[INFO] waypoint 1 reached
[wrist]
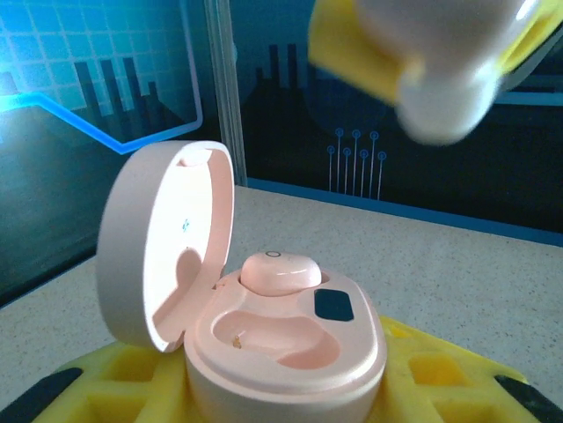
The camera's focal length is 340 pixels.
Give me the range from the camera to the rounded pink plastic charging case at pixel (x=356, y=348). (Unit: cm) 6.0
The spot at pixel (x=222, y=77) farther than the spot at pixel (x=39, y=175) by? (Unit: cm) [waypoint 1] 26.0
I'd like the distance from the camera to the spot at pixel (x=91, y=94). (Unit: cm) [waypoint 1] 54.8
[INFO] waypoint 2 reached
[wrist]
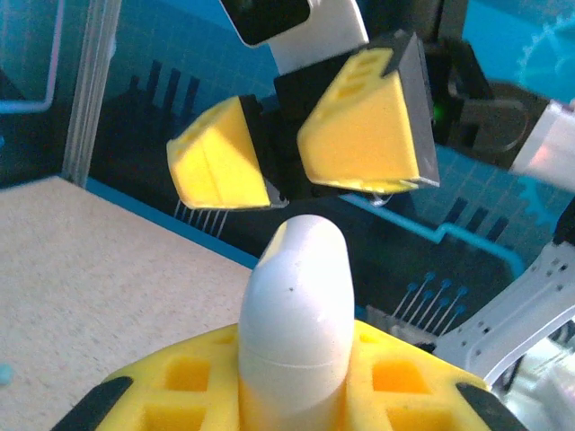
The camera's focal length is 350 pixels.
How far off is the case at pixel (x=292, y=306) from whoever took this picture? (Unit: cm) 5.7
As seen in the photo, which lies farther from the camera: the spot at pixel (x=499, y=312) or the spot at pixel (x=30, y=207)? spot at pixel (x=30, y=207)
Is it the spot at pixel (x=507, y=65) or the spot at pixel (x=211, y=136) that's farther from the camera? spot at pixel (x=507, y=65)
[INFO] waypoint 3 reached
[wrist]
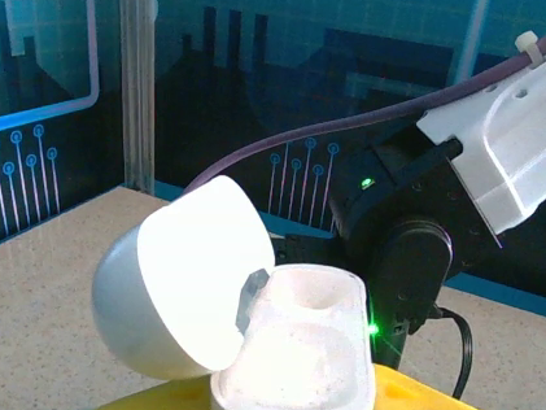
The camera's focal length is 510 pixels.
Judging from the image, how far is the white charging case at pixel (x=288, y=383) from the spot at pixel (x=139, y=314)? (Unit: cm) 2.1
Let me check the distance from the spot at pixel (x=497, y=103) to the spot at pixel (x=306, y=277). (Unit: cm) 18.0
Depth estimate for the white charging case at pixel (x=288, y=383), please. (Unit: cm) 6.6
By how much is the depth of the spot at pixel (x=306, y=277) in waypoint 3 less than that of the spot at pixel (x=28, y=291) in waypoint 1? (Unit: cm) 42.9
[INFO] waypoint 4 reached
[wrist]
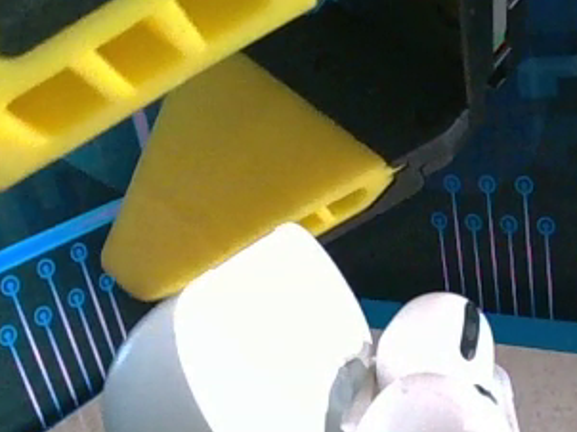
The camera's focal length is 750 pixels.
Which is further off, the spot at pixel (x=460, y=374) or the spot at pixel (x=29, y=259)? spot at pixel (x=29, y=259)
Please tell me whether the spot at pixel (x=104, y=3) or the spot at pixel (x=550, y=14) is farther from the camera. spot at pixel (x=550, y=14)
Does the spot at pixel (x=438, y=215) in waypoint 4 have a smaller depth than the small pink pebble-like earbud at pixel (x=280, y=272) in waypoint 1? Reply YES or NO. NO
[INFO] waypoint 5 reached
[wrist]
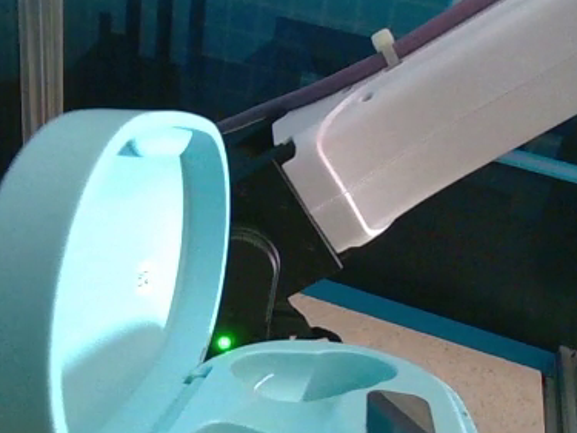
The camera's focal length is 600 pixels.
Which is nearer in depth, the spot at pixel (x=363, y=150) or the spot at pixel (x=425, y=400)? spot at pixel (x=425, y=400)
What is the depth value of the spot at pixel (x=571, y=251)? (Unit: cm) 66.0
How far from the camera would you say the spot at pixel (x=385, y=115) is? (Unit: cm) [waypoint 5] 23.6
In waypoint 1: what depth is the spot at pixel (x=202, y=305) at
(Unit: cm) 7.8
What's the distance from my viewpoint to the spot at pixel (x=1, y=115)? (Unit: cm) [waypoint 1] 45.3
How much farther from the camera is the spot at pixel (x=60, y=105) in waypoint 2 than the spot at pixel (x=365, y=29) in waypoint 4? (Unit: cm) 53.7
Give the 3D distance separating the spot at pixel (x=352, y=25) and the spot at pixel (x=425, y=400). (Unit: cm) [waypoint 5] 63.8
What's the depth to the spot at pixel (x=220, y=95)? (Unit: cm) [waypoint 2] 69.4
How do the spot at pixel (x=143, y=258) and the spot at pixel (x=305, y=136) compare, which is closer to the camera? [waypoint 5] spot at pixel (x=143, y=258)
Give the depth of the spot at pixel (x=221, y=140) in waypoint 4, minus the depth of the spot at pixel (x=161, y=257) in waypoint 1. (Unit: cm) 9.1
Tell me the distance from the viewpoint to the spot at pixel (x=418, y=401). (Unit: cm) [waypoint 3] 7.4
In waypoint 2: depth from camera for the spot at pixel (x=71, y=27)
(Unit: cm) 64.4
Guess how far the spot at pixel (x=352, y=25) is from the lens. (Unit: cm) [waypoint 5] 67.1
